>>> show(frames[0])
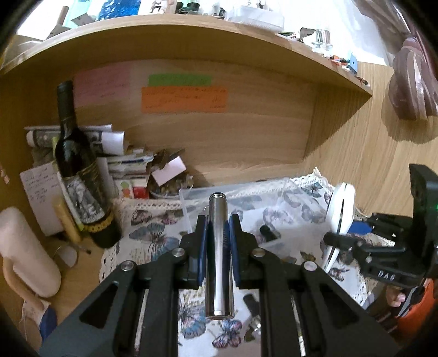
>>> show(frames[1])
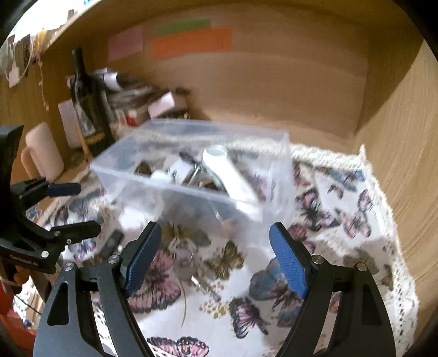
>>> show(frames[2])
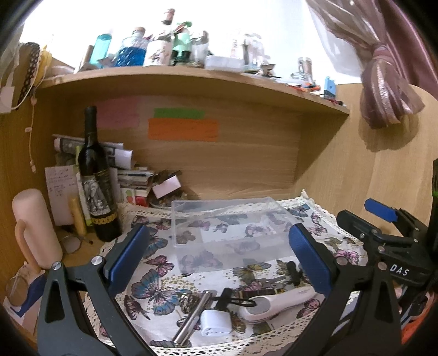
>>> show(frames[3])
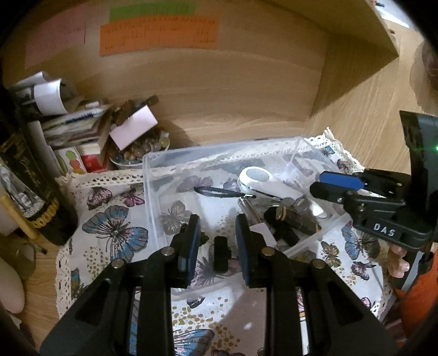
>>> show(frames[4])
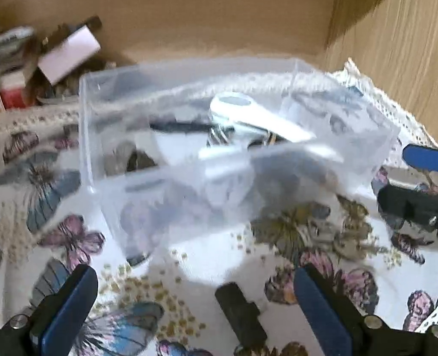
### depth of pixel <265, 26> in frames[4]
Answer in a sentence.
Pixel <265, 26> in frames[4] has a depth from the camera of 396 millimetres.

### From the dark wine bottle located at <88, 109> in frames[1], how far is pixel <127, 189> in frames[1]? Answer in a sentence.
Pixel <127, 189> in frames[1] lies at a distance from the dark wine bottle located at <88, 109> in frames[1] of about 252 millimetres.

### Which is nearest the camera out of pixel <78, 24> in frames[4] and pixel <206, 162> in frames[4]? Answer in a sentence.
Of pixel <78, 24> in frames[4] and pixel <206, 162> in frames[4], the lower depth value goes to pixel <206, 162> in frames[4].

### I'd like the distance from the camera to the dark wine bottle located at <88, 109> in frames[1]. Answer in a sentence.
The distance between the lens and the dark wine bottle located at <88, 109> in frames[1] is 270 millimetres.

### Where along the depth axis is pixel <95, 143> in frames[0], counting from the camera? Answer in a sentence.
The distance between the lens and pixel <95, 143> in frames[0] is 223 millimetres.

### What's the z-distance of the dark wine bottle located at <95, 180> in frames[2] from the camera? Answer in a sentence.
Along the camera's viewing axis, the dark wine bottle located at <95, 180> in frames[2] is 261 millimetres out.

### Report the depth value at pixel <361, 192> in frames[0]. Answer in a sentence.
The distance from the camera to pixel <361, 192> in frames[0] is 339 millimetres.

